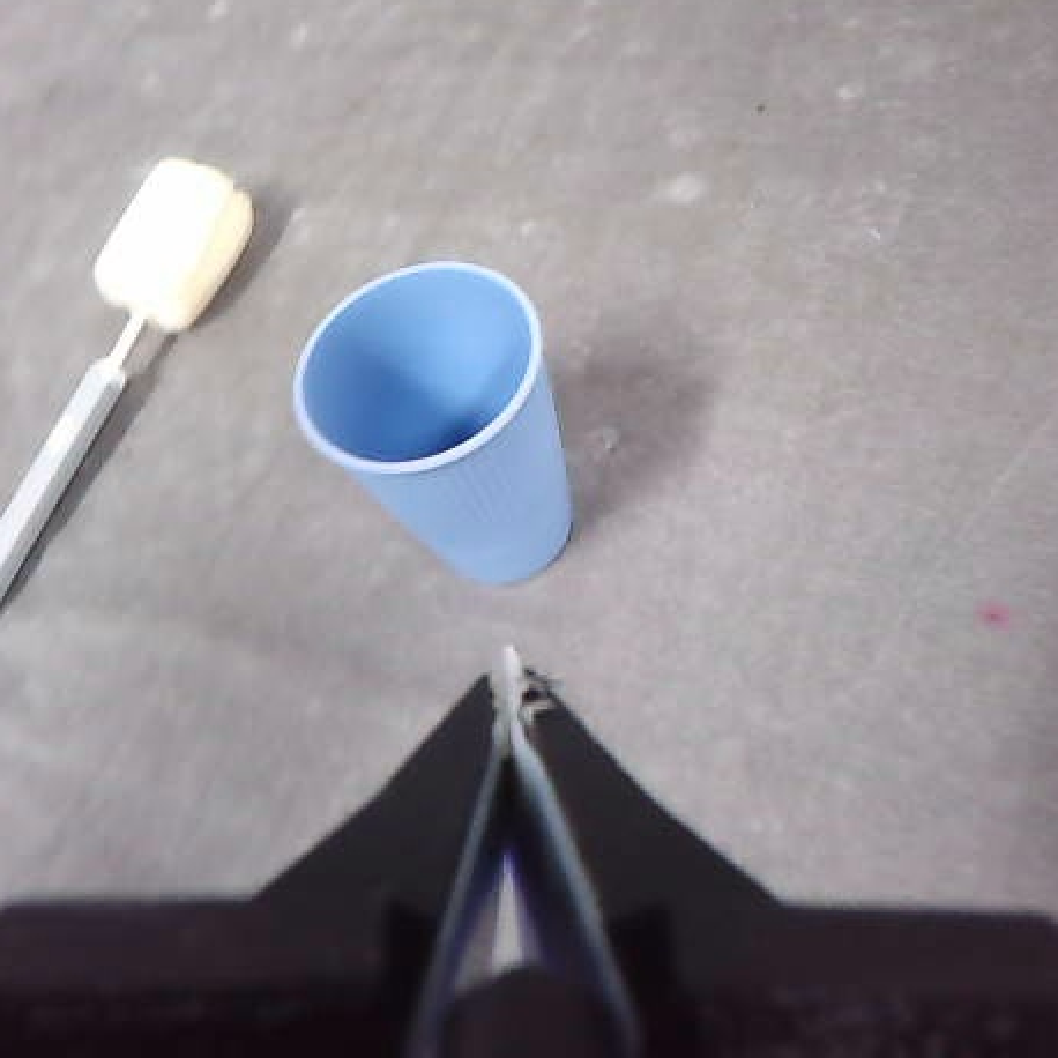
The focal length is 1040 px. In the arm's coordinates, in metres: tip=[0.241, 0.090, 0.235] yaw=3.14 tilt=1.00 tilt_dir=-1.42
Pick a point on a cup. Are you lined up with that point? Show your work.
Cup: pixel (440, 414)
Where the gripper would land, going straight down: (675, 1013)
Error right in the picture ≈ -0.065 m
Error up in the picture ≈ 0.193 m
Picture right, in the arm's axes = (cos(yaw), sin(yaw)) = (cos(3.14), sin(3.14)) = (-1.000, 0.002)
Picture up, in the arm's axes = (-sin(yaw), cos(yaw)) = (-0.002, -1.000)
Move = error right × picture right + error up × picture up = -0.065 × (-1.000, 0.002) + 0.193 × (-0.002, -1.000) = (0.065, -0.193) m
Goal = tip + move = (0.241, 0.090) + (0.065, -0.193) = (0.306, -0.103) m
Distance to move = √(0.065² + (-0.193)²) = 0.204 m
Lined up (within 0.02 m)? 0.204 ≥ 0.02, so no
